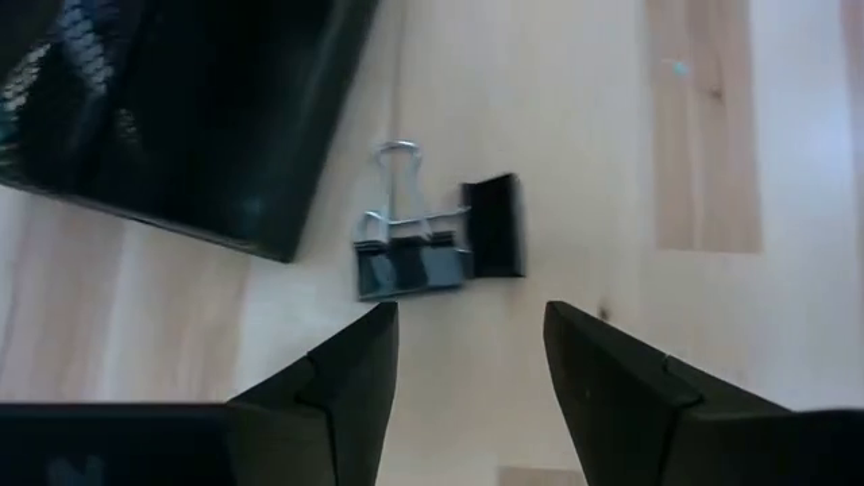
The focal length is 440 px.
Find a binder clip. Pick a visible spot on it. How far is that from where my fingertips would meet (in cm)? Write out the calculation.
Where the fingertips would meet: at (475, 323), depth ≈ 11.0 cm
Binder clip: at (419, 263), depth ≈ 14.1 cm
Ahead = object depth − fingertip depth = 14.1 − 11.0 = 3.1 cm
Right of the fingertips ≈ -1.5 cm
Down from the fingertips ≈ -1.4 cm
Total distance = √(ahead² + right² + down²) = √(3.1² + (-1.5)² + (-1.4)²) = 3.7 cm
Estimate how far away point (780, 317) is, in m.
0.145
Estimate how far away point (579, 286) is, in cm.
14.6
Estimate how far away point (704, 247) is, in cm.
14.9
